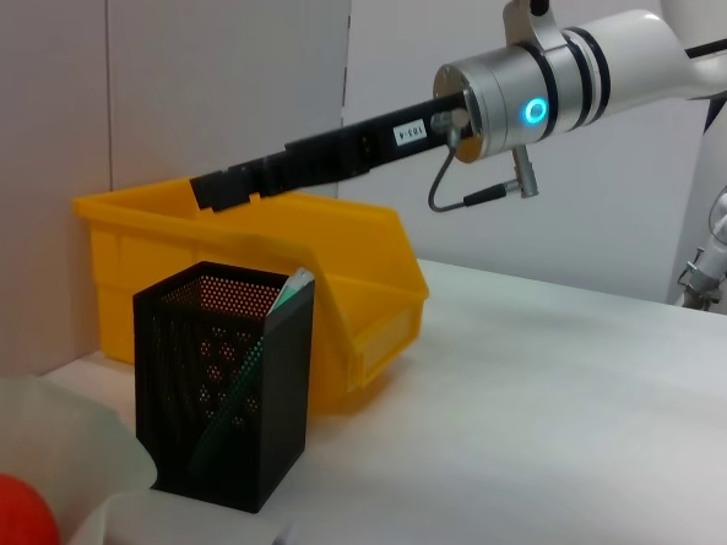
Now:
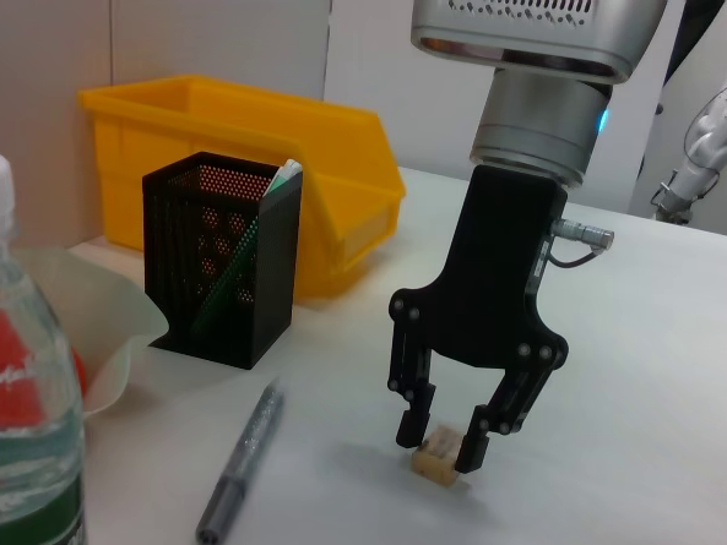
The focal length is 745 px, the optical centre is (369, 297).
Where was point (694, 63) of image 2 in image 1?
[710, 141]
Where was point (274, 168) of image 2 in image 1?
[282, 277]
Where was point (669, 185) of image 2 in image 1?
[696, 264]
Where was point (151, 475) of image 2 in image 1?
out of view
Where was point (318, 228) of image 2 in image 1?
[333, 340]
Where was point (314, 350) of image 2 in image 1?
[332, 484]
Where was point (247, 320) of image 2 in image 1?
[252, 455]
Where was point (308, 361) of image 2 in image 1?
[325, 499]
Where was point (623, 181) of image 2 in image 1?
[659, 269]
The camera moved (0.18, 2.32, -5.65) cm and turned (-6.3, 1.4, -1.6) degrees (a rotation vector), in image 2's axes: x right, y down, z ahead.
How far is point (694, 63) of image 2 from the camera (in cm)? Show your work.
Same point in image 1: (710, 141)
Lens distortion: small
Without the rotation = (710, 141) rotated by (6.3, -1.4, 1.6) degrees = (703, 65)
Parallax in x = 703 - 694 = 9 px, too small to triangulate
Depth ≈ 248.9 cm
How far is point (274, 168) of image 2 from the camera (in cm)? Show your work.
Same point in image 1: (282, 277)
Lens distortion: small
Without the rotation = (282, 277) rotated by (6.3, -1.4, 1.6) degrees = (264, 192)
Parallax in y = 192 - 168 = 24 px
Pixels from centre = 192 - 297 = -105 px
Depth = (focal length · move down - pixels from centre · move ahead) / parallax = (745 · 2.32 - (-105) · (-5.65)) / 24 = (1728.4 - 593.25) / 24 = 1135.15 / 24 = 47.3 cm
